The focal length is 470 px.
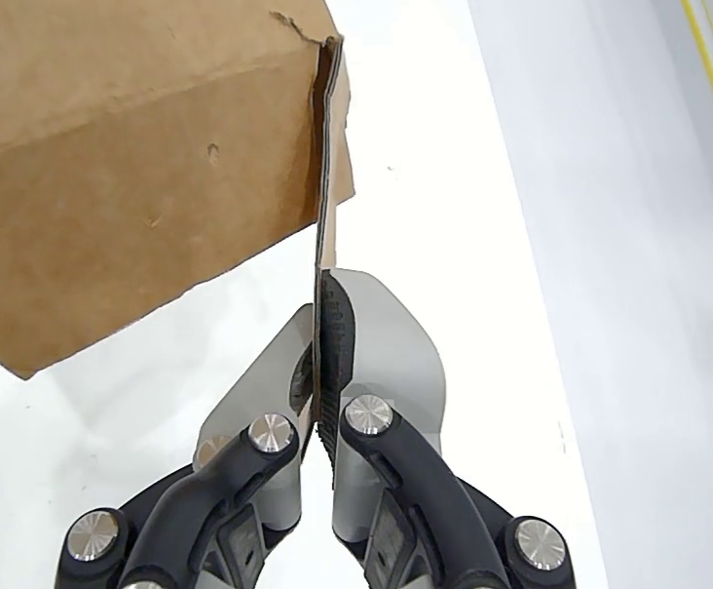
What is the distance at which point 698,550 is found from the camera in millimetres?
1577

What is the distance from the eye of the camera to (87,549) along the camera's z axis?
0.219 ft

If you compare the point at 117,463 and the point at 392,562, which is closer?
the point at 392,562

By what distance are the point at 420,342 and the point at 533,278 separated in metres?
0.354

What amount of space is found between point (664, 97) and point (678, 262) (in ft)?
2.283

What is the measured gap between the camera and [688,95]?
195.5 centimetres

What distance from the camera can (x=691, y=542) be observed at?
61.56 inches

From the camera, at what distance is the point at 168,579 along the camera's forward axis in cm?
6.0

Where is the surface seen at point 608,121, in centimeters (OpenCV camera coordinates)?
(87.7, -61.0, 165.6)

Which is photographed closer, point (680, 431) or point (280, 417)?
point (280, 417)

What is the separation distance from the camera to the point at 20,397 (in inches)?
9.27

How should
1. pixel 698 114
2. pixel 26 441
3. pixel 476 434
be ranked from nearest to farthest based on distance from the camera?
pixel 26 441 → pixel 476 434 → pixel 698 114

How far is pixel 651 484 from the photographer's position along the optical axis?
4.939 ft

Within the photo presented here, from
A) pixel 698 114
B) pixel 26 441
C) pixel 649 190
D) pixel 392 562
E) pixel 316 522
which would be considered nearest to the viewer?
pixel 392 562

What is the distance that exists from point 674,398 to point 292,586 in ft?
5.733

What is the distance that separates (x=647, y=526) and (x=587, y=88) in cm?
147.3

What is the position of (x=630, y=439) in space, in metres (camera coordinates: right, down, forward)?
(0.858, 0.463, 1.485)

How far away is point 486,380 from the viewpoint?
38.1 cm

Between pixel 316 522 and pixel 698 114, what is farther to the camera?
pixel 698 114

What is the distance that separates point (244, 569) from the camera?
8.0 centimetres

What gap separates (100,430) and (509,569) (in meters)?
0.249

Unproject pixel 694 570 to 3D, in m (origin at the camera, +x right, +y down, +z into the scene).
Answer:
(1.150, 0.944, 1.551)

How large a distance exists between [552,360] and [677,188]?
5.888 feet
